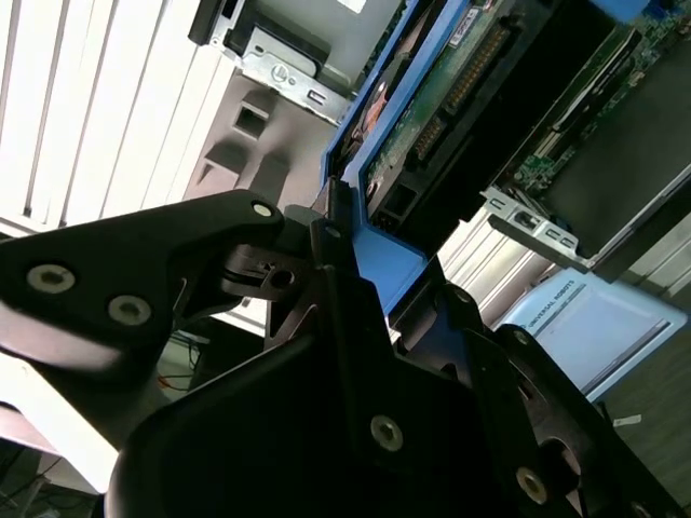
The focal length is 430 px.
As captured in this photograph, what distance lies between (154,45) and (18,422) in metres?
0.420

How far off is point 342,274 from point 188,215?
0.036 meters

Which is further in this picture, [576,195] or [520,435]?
[576,195]

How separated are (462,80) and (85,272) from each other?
103 mm

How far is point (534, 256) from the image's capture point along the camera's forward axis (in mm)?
529

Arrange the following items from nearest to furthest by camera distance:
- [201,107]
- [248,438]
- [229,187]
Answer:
[248,438]
[201,107]
[229,187]

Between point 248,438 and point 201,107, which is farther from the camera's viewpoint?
point 201,107

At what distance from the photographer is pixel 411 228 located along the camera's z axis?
136 millimetres

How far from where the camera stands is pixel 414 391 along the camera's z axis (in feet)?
0.256

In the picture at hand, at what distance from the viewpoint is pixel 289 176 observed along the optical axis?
1.535ft

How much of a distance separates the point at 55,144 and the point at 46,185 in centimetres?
5.5

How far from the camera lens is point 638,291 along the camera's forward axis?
53.0cm

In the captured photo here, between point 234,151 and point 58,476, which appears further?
point 58,476

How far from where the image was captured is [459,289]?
0.434ft

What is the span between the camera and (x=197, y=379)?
1379 mm

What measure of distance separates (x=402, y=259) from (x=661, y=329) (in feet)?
1.943

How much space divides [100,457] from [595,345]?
641mm

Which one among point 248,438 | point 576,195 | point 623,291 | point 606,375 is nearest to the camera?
point 248,438

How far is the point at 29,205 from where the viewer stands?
0.497 m

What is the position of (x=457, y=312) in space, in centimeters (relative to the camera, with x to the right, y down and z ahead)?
(3.1, 1.6, 11.9)

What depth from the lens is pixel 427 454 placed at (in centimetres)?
6.8

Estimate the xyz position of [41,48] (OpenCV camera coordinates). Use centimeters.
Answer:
(-29.2, -20.1, 40.7)

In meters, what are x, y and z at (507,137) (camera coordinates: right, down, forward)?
(0.046, -0.033, 0.120)
